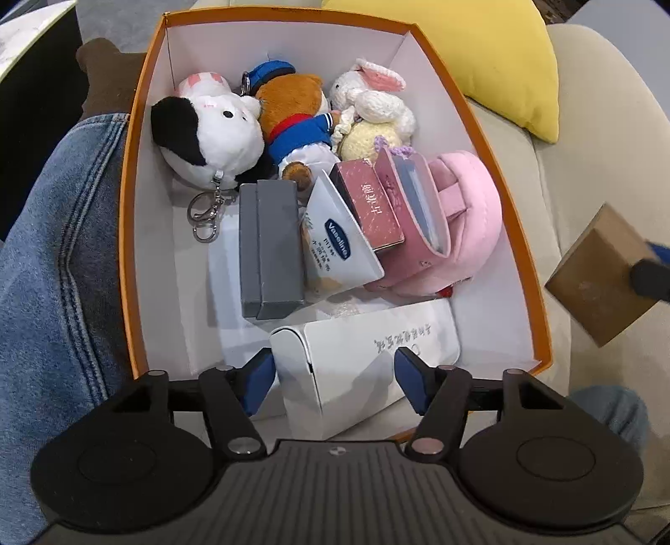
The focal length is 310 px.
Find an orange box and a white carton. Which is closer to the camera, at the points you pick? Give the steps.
Orange box: at (532, 293), depth ≈ 16.1 cm
White carton: at (369, 356), depth ≈ 13.9 cm
Comparison: 13.9 < 16.1
Closer: white carton
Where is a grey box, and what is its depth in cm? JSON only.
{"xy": [270, 247], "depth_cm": 16.1}
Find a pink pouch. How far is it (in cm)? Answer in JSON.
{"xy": [460, 221], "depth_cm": 16.0}
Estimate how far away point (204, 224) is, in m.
0.22
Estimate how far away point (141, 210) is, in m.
0.13
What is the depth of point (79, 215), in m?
0.13
